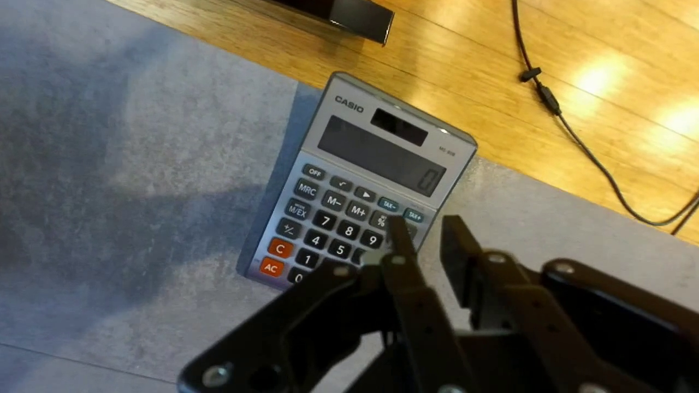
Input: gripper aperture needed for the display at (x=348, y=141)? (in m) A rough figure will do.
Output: 0.02 m
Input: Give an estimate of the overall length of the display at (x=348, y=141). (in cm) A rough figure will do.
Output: 8 cm
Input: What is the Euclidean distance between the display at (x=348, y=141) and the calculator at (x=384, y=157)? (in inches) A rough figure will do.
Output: 1 in
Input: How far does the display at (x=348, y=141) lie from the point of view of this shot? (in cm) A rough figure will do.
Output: 25 cm
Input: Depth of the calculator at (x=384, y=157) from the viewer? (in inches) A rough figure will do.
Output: 10 in
